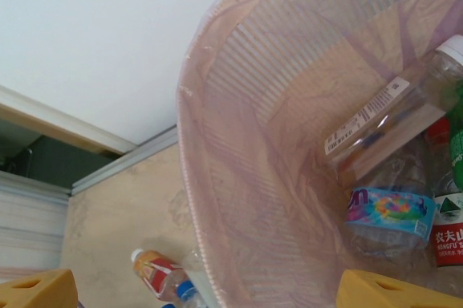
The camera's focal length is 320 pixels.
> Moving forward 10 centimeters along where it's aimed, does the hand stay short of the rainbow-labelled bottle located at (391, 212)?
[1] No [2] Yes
2
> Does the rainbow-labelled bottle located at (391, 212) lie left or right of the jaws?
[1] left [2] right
2
